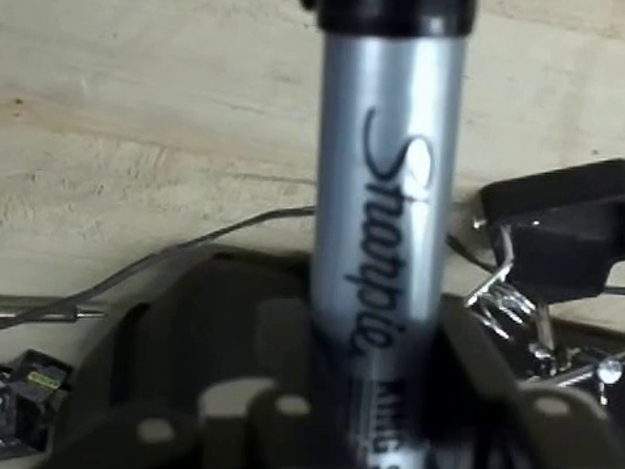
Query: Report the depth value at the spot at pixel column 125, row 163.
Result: 0.352 m.
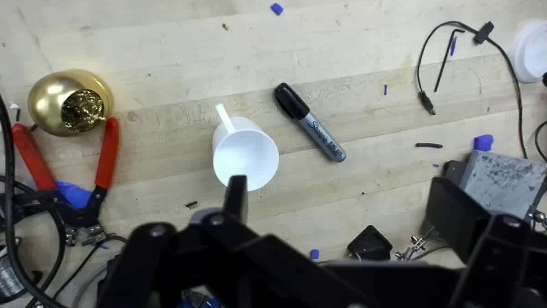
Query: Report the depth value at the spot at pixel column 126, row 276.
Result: 0.088 m.
